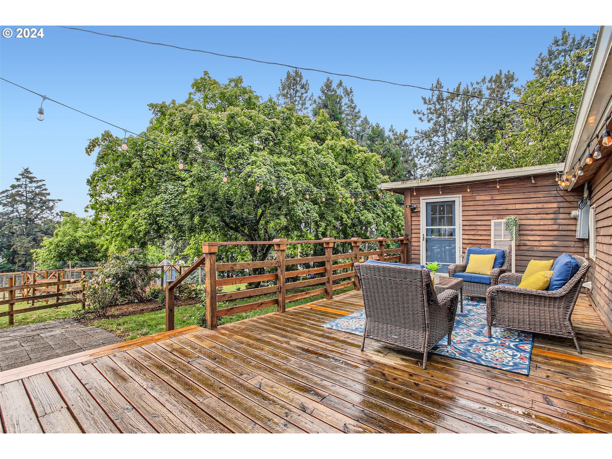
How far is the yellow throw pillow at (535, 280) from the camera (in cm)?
294.5
